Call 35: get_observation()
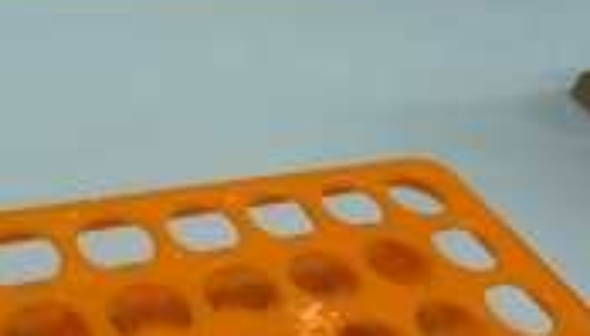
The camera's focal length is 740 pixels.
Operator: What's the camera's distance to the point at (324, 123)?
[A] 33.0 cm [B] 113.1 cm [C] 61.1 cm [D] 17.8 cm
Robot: A
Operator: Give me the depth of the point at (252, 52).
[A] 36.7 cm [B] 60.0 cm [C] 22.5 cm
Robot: A
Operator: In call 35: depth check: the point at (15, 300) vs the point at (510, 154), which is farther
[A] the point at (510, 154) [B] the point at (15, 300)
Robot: A
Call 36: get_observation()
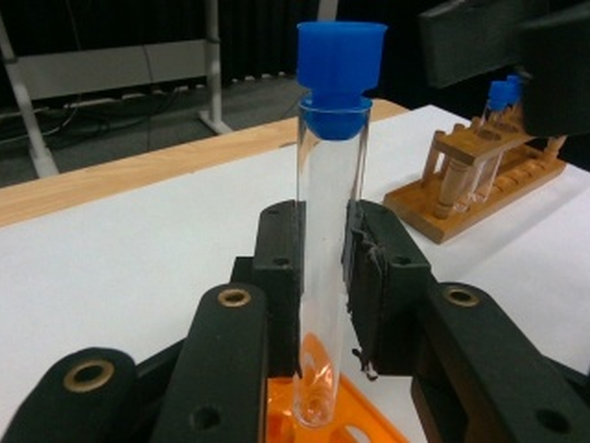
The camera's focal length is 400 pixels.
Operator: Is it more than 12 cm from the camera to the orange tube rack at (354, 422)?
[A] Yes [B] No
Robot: A
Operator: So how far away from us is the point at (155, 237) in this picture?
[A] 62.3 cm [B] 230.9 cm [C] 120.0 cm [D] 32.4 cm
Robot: D
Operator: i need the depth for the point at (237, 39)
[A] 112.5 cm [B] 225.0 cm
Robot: B
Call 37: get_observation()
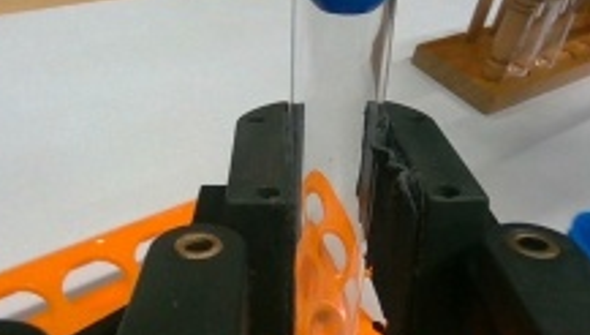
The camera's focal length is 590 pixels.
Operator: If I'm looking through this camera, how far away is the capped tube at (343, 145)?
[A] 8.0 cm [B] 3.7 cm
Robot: A
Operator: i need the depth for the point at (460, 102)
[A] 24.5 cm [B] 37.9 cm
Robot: B
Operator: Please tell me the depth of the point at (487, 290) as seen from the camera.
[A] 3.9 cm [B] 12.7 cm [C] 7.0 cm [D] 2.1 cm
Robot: C
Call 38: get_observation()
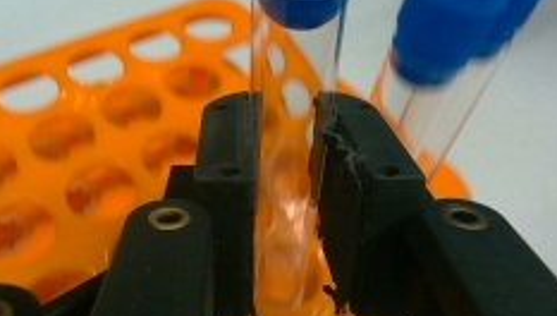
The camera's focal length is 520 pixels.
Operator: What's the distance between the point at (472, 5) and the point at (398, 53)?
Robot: 1.5 cm
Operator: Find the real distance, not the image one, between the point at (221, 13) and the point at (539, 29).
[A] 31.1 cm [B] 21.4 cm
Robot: B
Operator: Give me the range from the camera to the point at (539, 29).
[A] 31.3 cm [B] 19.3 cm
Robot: A
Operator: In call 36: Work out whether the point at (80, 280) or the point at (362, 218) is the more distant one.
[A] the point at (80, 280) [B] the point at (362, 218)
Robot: A
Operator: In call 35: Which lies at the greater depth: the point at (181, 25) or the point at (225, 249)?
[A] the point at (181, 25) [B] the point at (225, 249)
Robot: A
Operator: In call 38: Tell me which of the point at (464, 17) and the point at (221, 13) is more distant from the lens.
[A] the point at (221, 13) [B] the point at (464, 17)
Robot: A
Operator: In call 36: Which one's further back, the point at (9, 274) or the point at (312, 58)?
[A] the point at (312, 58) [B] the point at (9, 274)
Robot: B
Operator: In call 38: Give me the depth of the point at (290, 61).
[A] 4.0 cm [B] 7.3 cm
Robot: B
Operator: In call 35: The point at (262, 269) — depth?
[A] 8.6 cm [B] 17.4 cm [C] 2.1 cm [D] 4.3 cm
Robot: B
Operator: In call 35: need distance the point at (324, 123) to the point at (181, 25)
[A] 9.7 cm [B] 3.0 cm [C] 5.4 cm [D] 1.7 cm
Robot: A
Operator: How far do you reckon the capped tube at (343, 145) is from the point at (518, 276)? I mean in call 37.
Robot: 2.7 cm
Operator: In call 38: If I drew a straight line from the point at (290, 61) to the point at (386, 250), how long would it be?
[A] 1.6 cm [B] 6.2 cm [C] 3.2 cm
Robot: C
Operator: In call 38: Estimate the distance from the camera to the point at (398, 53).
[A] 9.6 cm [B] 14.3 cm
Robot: A
